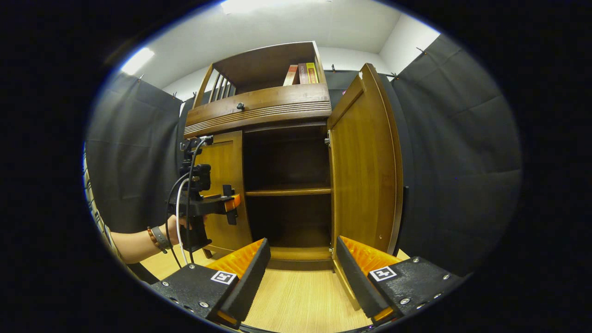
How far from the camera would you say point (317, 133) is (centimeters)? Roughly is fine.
58 centimeters
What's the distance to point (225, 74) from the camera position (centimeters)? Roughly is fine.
71 centimeters
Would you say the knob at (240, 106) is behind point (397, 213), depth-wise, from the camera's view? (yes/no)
yes
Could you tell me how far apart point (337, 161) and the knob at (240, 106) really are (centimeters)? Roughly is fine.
38 centimeters
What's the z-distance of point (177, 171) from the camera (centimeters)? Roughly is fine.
96 centimeters
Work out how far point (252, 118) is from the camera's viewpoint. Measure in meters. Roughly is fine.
0.44 meters
